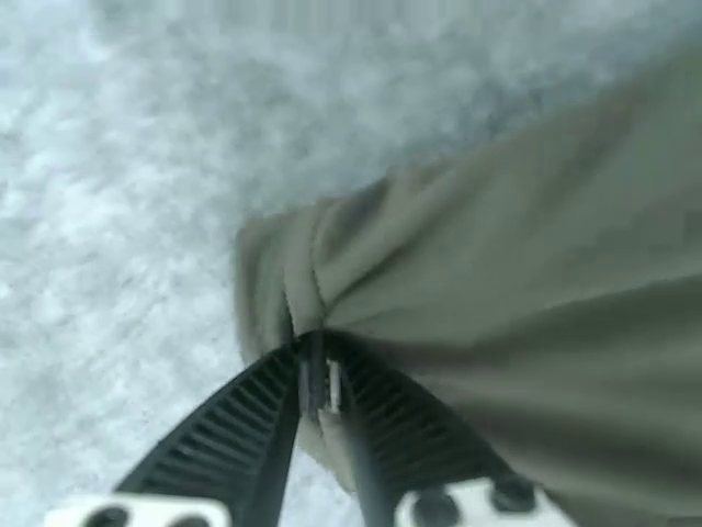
(1) Point (x=239, y=401) is how far from the camera?
Solution: ~0.103 meters
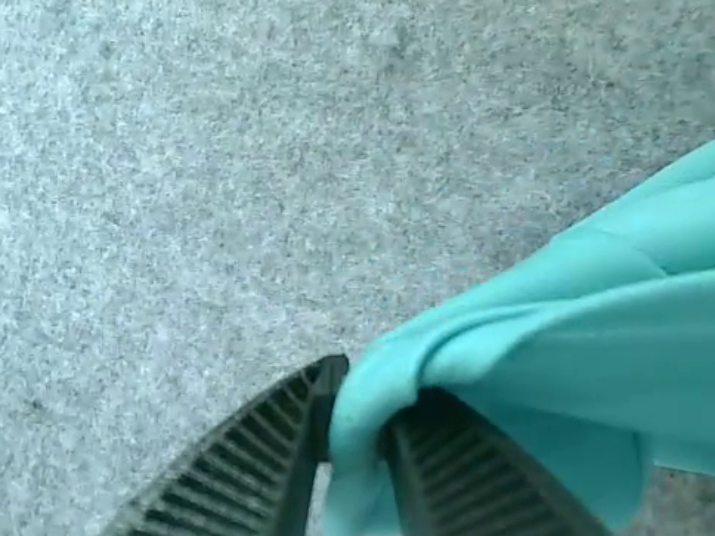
(2) Point (x=186, y=123) is how far from the camera?
Solution: ~0.258 meters
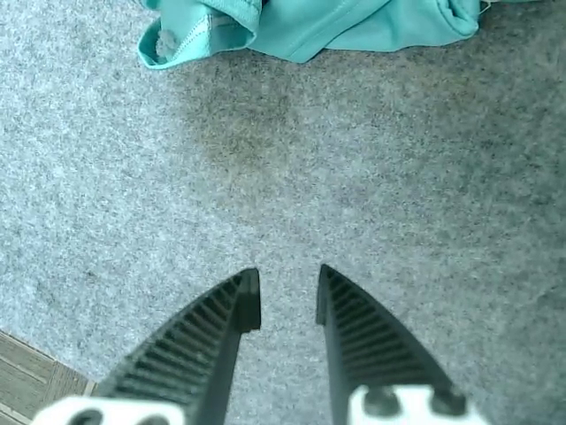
(3) Point (x=73, y=57) is how far from the camera?
Solution: ~0.285 meters
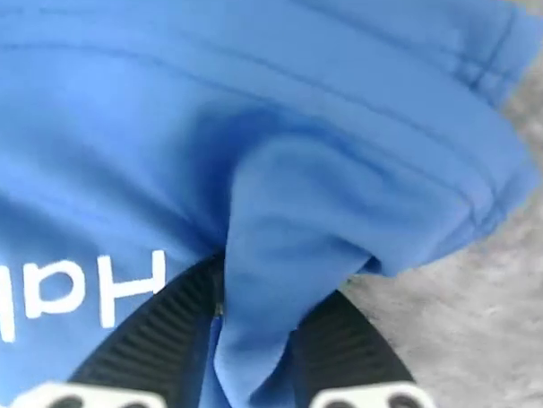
(4) Point (x=178, y=192) is how far from the camera?
Solution: ~0.115 meters
